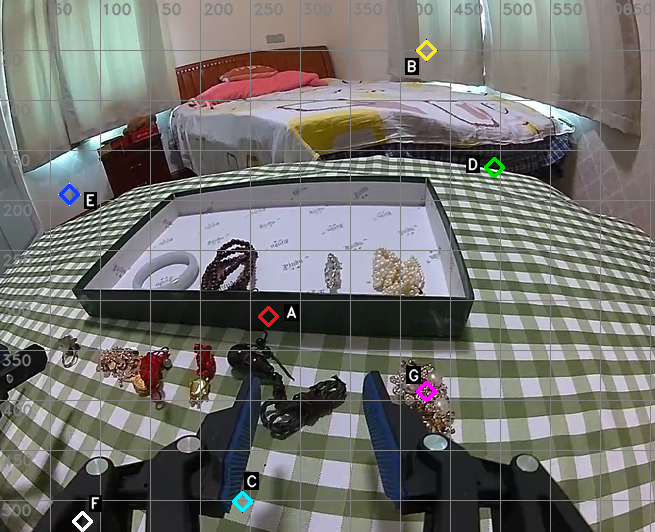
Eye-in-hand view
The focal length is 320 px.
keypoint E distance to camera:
187.1 cm
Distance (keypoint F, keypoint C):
10.0 cm
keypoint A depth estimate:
20.6 cm
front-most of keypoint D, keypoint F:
keypoint F
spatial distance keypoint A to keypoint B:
204.7 cm
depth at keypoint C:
11.8 cm
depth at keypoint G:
15.3 cm
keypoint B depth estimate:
156.6 cm
